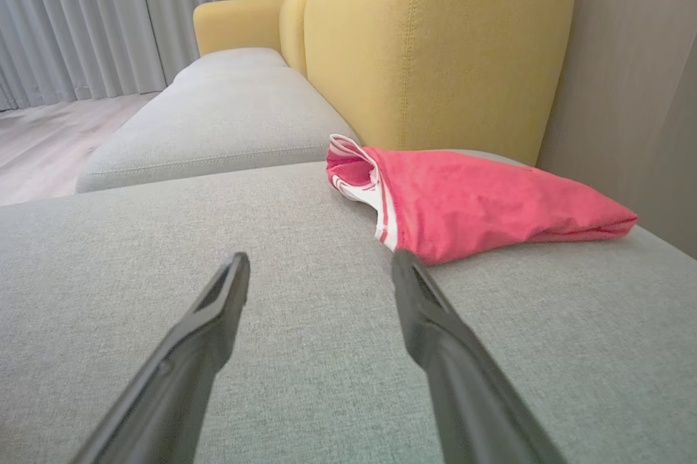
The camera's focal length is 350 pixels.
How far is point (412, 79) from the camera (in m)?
0.571
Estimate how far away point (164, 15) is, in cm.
322.9
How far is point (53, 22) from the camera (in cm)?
306.3
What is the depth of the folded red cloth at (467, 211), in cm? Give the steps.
True size ~ 24.0 cm
Edge pixels: (342, 194), (628, 233)
Size in pixels = sqrt((628 - 342)**2 + (233 - 194)**2) = 289 px
Depth = focal length * true size / size in pixels = 350 * 24.0 / 289 = 29.1 cm
